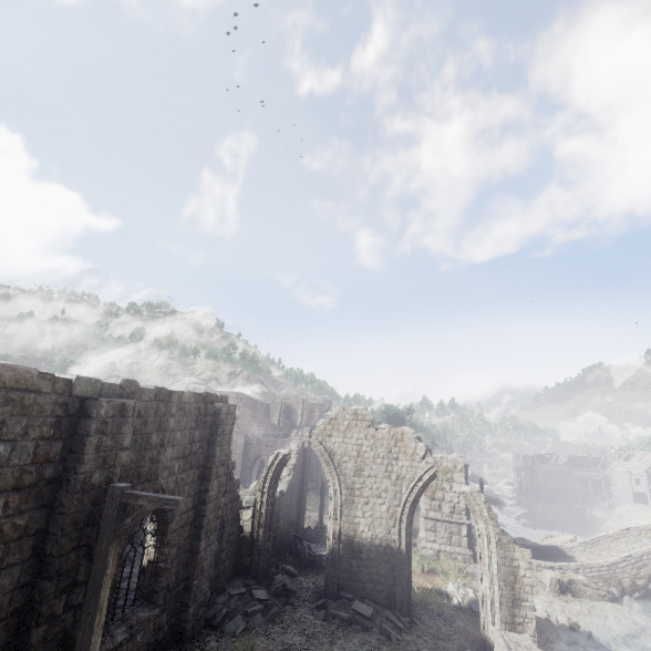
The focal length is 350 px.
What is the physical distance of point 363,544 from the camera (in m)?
14.6

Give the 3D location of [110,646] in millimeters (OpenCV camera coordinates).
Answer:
(-5041, 7525, 8240)

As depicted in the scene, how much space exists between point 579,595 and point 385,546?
15.5 meters

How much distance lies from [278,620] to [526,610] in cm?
889

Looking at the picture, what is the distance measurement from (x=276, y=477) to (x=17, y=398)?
11979 millimetres

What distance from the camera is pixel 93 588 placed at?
645 cm

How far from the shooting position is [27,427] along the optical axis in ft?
20.3

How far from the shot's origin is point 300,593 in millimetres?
15112

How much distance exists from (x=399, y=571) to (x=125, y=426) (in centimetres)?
1191

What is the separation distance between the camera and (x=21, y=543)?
618 cm

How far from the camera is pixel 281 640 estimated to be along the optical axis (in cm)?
1133

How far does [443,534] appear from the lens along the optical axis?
2311 cm

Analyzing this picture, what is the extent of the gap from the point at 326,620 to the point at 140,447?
9.75 m

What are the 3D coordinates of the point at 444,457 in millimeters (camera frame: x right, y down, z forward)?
(8023, 9076, 24294)

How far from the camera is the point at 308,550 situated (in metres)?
18.7

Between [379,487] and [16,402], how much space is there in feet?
42.7

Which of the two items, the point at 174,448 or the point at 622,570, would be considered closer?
the point at 174,448

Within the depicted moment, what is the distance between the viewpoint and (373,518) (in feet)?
48.3

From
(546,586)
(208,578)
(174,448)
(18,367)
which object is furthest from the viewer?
(546,586)

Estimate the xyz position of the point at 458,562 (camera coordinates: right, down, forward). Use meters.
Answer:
(8.14, 14.66, 22.08)

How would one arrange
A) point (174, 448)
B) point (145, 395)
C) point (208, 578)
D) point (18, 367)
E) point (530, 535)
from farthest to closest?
1. point (530, 535)
2. point (208, 578)
3. point (174, 448)
4. point (145, 395)
5. point (18, 367)

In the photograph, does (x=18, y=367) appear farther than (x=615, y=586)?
No

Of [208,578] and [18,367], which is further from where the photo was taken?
[208,578]
